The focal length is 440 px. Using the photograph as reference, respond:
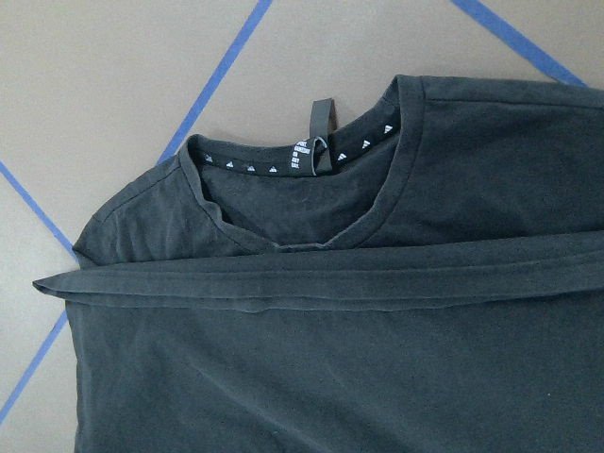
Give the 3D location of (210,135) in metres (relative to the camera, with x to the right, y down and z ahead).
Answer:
(-0.078, -0.076, 0.369)

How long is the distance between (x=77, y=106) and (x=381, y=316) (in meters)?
0.347

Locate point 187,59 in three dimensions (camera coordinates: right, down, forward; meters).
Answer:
(-0.098, -0.140, 0.368)

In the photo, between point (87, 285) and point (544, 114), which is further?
point (87, 285)

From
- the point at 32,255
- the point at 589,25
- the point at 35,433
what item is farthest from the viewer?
the point at 35,433

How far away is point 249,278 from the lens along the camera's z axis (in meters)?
0.361

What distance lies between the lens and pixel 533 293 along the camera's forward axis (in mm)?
277

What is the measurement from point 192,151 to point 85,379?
270 millimetres

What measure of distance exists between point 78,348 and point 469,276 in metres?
0.392

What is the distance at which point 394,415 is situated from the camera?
322 mm

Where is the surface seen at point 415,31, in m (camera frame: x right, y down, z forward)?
(0.077, -0.133, 0.299)

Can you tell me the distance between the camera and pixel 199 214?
0.377m

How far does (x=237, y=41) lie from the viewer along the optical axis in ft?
1.148

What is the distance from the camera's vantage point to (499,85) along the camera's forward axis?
0.916 ft

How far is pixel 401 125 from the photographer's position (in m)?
0.300

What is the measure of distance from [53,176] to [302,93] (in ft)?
0.935

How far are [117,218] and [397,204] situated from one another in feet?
0.877

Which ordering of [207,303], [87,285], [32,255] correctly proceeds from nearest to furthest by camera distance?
[207,303] < [87,285] < [32,255]

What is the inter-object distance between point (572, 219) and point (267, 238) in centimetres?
21.3

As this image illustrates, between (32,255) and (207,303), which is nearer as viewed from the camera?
(207,303)

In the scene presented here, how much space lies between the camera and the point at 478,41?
11.18 inches

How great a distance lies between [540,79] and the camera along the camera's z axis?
27.3 cm

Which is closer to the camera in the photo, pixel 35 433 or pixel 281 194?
pixel 281 194
